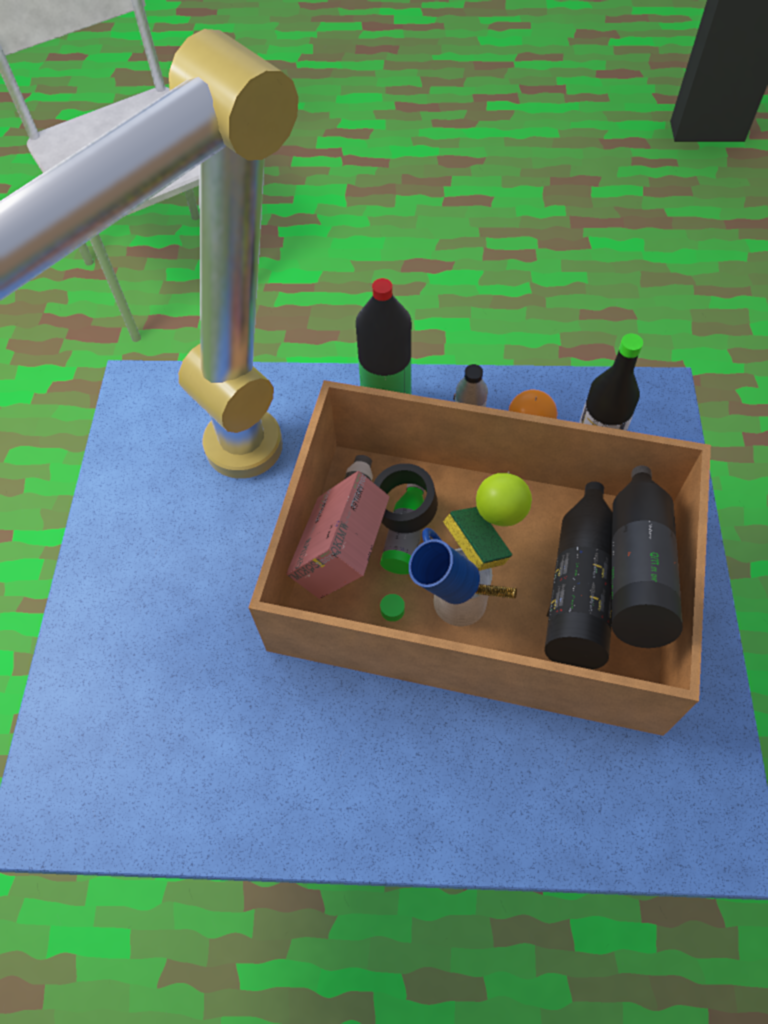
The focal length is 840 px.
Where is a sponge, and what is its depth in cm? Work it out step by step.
Pixel: (477, 538)
Edge pixels: (458, 510), (496, 565)
Span in the image = √((496 − 458)² + (565 − 510)²) = 67 px
Physical span ≈ 9.9 cm
Distance = focal length × physical span / span in the image = 840 × 9.9 / 67 = 124.1 cm
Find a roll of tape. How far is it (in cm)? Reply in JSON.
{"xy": [409, 477], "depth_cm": 134.0}
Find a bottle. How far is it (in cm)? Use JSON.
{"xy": [402, 541], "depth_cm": 131.8}
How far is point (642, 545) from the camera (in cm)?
113.8
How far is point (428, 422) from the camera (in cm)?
135.1
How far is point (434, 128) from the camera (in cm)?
300.2
